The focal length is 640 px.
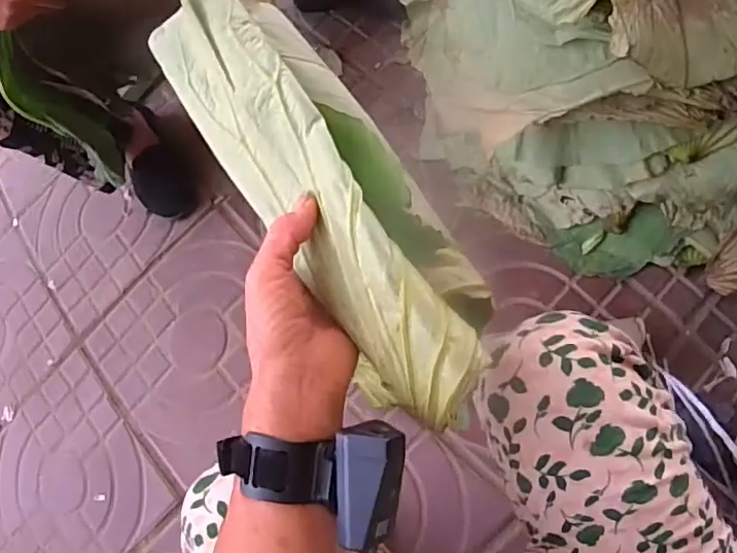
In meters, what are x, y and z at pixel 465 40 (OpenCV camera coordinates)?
(0.095, -0.245, 0.622)

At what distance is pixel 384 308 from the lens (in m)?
0.331

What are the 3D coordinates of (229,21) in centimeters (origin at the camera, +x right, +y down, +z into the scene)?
(-9.2, -15.9, 37.2)

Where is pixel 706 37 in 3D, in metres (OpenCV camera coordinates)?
(0.297, -0.219, 0.484)

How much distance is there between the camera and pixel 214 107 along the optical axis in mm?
408

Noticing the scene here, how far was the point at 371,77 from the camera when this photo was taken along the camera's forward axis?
3.316 feet

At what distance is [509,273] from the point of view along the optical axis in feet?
2.692

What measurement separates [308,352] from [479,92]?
0.395 meters

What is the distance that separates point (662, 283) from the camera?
78.3 cm

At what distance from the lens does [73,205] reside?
3.391 feet

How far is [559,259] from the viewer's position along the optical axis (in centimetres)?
81.9

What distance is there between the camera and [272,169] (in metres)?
0.384

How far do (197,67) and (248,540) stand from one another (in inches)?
12.02

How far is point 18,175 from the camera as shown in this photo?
3.573 ft
